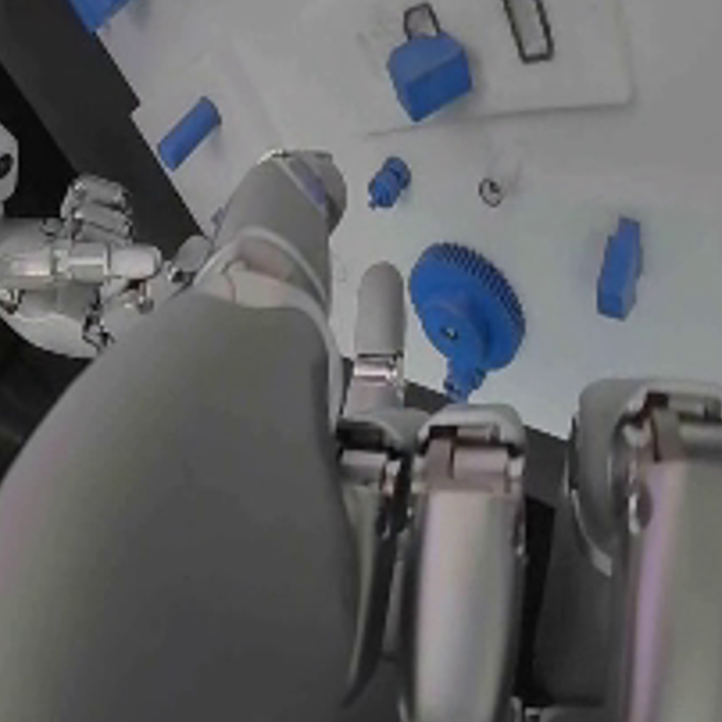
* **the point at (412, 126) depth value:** 19.2 centimeters.
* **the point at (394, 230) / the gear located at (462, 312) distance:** 5.4 centimeters.
